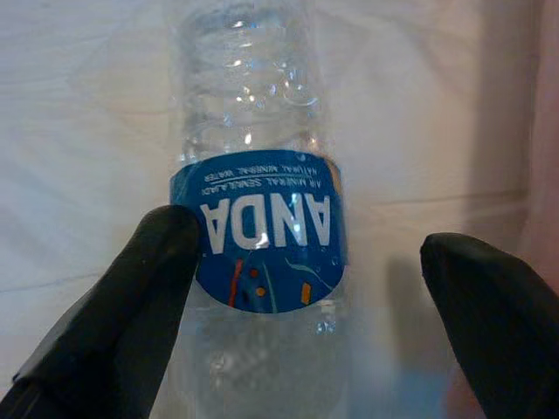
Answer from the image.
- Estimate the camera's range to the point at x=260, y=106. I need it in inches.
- About 5 in
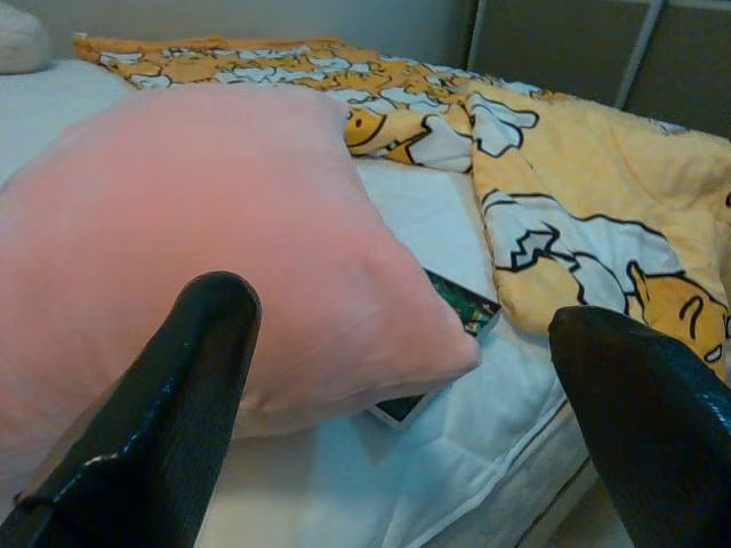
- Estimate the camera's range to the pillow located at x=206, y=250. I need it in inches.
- About 8 in
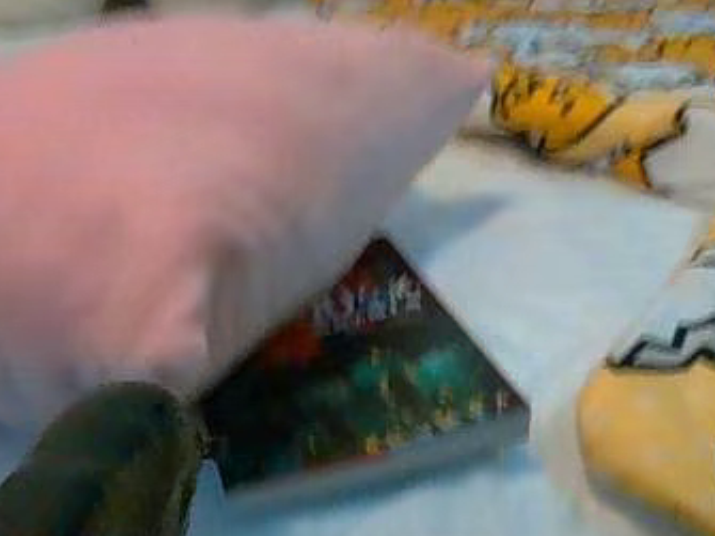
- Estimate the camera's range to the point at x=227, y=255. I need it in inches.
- About 13 in
